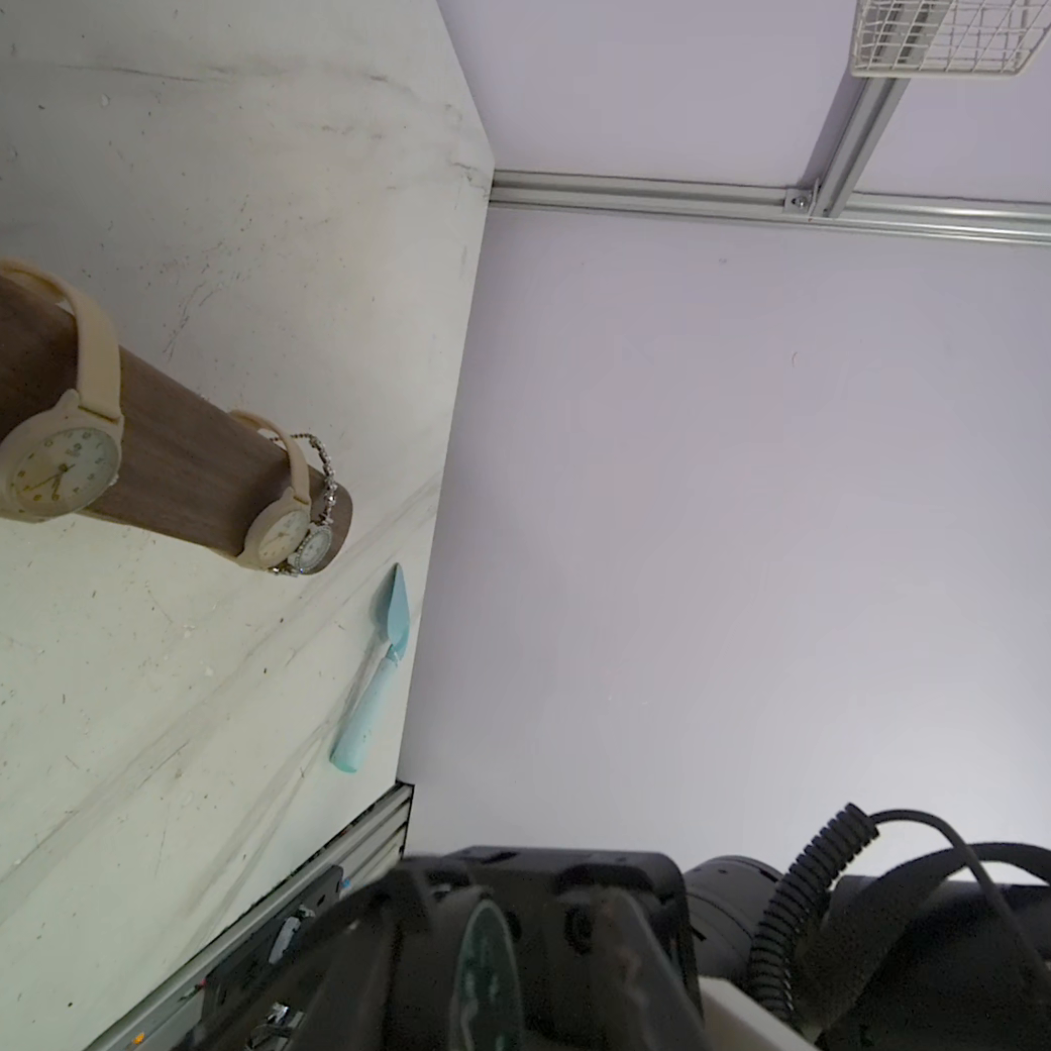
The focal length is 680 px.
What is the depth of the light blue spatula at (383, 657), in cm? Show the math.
Physical span ≈ 17.1 cm
Endpoints: (345, 772), (405, 592)
Span in pixels = √((405 - 345)² + (772 - 592)²) = 190 px
Depth = focal length · physical span / span in pixels = 680 · 17.1 / 190 = 61.2 cm
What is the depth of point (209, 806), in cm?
44.1
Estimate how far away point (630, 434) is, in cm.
83.8
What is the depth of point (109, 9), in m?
0.28
